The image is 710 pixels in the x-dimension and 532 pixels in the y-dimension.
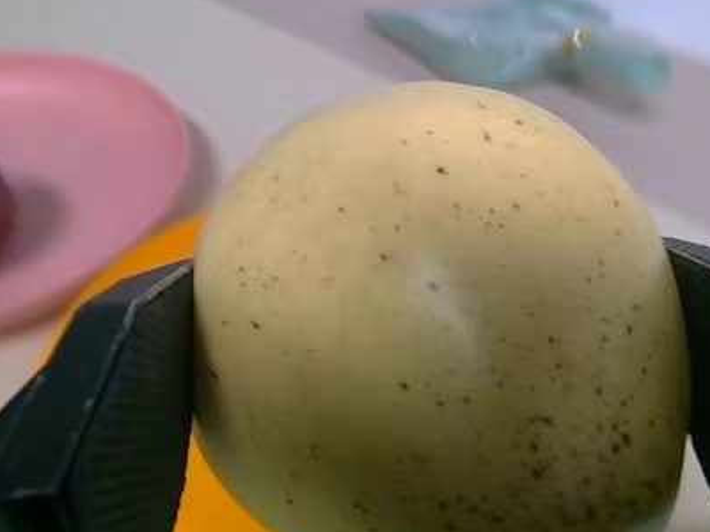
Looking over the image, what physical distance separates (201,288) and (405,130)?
0.03 meters

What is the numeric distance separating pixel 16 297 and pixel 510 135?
230 mm

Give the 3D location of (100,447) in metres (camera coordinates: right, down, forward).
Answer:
(-0.022, 0.016, 0.063)

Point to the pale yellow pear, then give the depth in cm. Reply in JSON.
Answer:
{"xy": [433, 341], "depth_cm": 7.4}

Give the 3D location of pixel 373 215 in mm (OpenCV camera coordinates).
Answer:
(2, -6, 78)

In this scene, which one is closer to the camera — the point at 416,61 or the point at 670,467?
the point at 670,467

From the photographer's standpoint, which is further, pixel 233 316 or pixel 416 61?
pixel 416 61

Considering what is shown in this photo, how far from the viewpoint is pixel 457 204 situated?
7.7 centimetres

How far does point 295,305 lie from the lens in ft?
0.26

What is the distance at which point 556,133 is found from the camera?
0.09m

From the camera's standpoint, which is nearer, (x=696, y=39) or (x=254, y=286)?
(x=254, y=286)

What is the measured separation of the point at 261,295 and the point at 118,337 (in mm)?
17

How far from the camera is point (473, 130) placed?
0.273ft

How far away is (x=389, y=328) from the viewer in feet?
0.24

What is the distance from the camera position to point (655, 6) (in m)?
0.48

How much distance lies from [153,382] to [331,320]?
2.0 cm

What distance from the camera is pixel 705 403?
0.08m

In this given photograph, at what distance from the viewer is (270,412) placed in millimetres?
79
